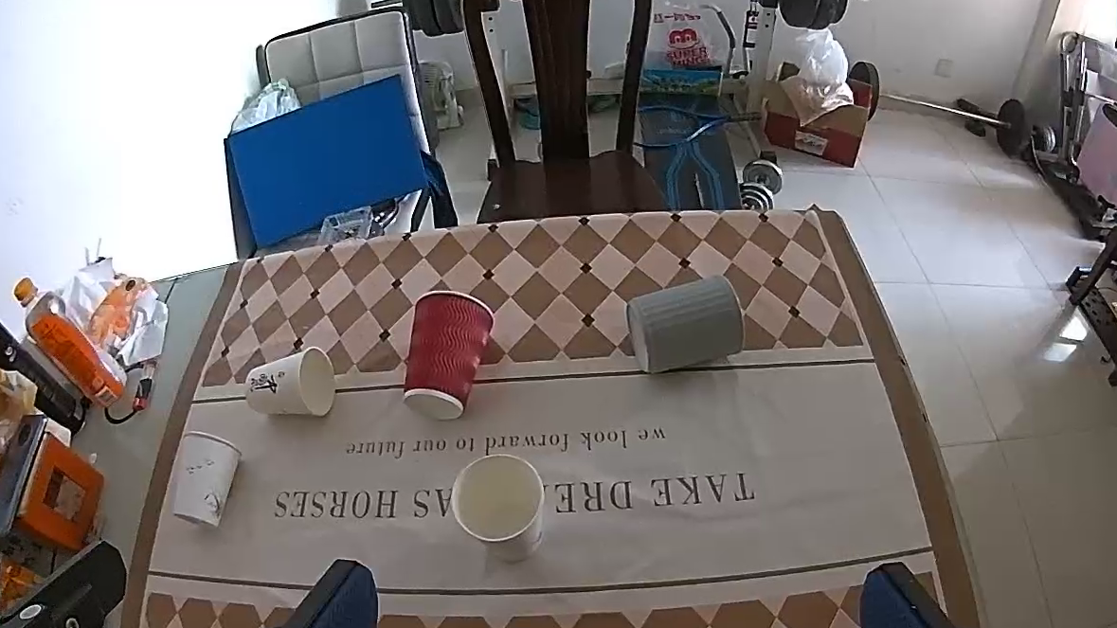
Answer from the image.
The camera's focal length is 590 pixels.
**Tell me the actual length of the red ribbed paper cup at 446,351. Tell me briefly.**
Roughly 0.128 m.

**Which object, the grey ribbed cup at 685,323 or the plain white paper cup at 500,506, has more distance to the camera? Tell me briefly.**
That's the grey ribbed cup.

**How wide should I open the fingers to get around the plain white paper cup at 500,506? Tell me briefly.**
That'd be about 0.078 m.

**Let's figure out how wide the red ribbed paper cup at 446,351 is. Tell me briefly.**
Something like 0.073 m.

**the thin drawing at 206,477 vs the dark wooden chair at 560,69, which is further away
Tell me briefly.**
The dark wooden chair is further.

